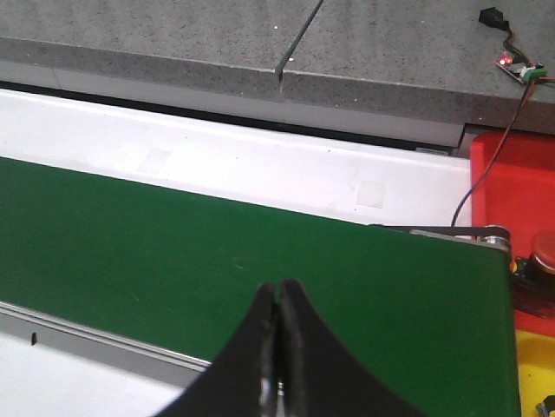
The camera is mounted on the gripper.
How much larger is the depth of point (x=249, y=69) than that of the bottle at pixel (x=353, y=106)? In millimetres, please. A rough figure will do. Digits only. not in view
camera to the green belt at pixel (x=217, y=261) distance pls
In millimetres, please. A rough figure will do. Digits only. 352
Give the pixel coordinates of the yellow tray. (x=532, y=370)
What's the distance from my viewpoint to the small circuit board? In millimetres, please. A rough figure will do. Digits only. 461
